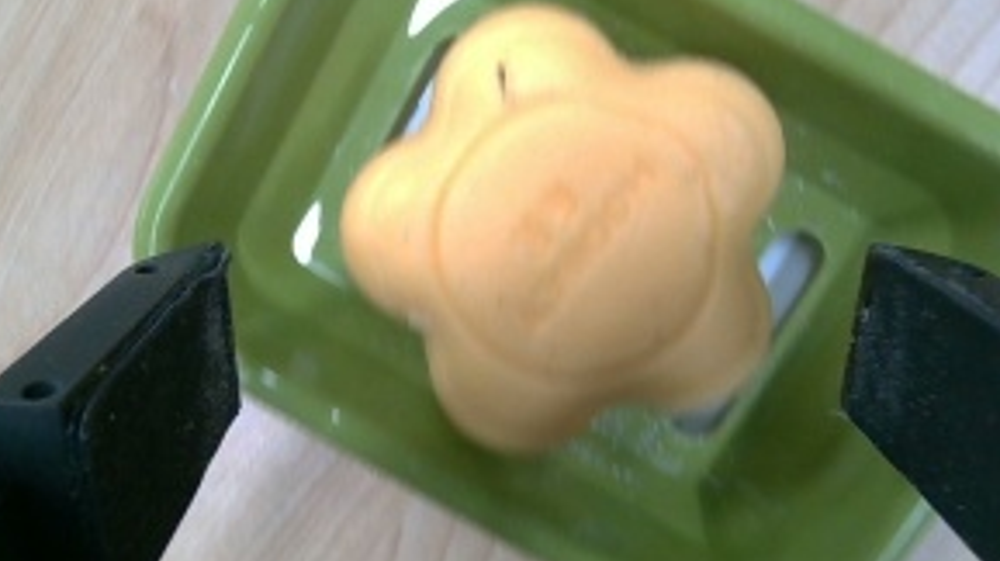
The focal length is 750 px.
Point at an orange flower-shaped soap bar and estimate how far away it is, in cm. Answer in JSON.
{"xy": [548, 223], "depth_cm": 9.9}
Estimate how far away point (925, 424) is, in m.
0.08
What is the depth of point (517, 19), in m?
0.10
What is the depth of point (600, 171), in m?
0.10
